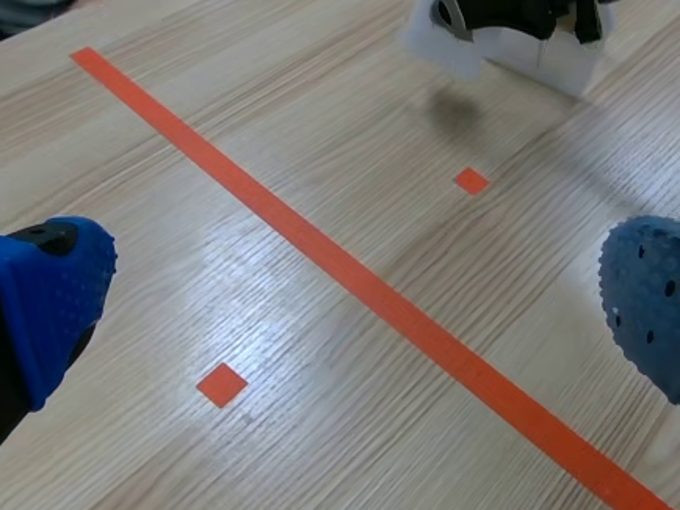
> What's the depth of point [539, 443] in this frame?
Estimated at 31.5cm.
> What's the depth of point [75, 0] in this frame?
Estimated at 73.3cm.
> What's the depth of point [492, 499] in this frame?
Estimated at 29.8cm.
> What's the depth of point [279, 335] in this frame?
Estimated at 34.8cm.
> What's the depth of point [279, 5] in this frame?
Estimated at 55.9cm.
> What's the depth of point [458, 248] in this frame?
Estimated at 38.9cm.
